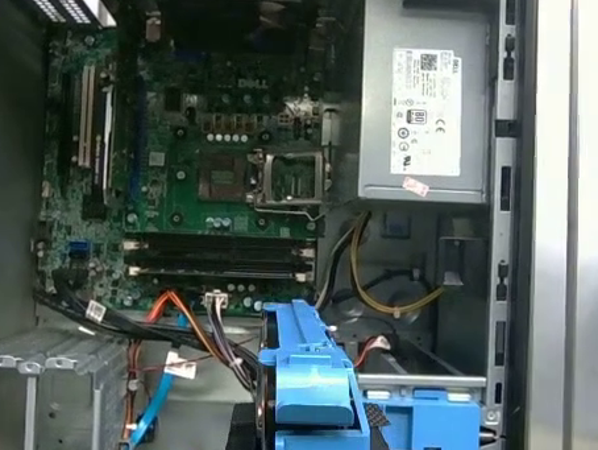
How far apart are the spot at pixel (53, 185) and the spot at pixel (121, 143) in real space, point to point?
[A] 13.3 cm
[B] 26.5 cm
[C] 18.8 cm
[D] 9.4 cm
[D]
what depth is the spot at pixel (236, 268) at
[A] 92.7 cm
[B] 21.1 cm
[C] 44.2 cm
[C]
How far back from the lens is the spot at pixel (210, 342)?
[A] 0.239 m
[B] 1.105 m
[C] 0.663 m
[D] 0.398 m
[D]
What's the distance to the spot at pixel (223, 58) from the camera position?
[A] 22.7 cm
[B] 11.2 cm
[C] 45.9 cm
[C]
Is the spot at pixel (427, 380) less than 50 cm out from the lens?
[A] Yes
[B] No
[A]
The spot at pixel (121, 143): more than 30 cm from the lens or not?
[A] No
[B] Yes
[B]
